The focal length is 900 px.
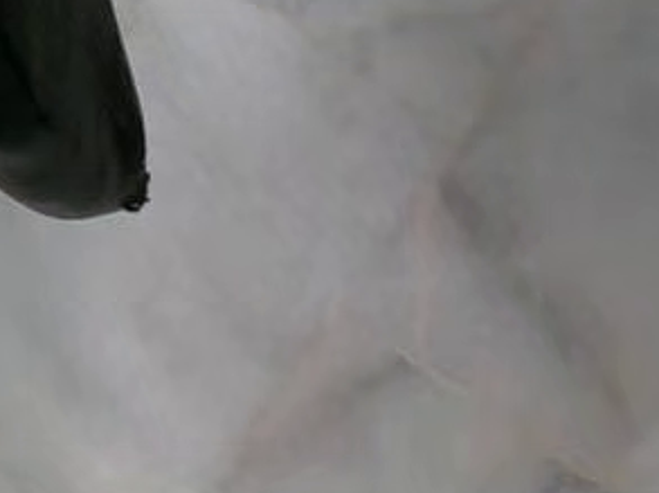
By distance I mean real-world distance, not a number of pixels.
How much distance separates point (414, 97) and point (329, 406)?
232 mm

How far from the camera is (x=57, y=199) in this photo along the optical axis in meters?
0.095

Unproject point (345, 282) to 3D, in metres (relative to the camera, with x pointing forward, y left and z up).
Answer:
(0.653, -0.012, -0.027)

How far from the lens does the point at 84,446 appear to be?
2.175 feet

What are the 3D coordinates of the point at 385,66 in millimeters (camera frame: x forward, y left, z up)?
(632, -40, 124)

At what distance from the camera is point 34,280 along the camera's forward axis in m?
0.651

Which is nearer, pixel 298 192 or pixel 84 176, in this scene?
pixel 84 176

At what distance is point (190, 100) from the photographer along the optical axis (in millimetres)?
634

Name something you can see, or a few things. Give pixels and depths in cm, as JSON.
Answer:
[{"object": "marble floor", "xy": [363, 471], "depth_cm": 66.8}]

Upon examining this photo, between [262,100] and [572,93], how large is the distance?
219 millimetres

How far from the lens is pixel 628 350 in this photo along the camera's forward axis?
0.664 meters

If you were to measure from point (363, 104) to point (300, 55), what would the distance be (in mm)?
55

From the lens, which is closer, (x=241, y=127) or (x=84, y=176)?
(x=84, y=176)

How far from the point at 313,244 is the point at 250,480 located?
182 millimetres

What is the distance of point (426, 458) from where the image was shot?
0.667 m

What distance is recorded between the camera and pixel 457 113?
2.083ft

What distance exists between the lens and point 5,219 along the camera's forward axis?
0.645m
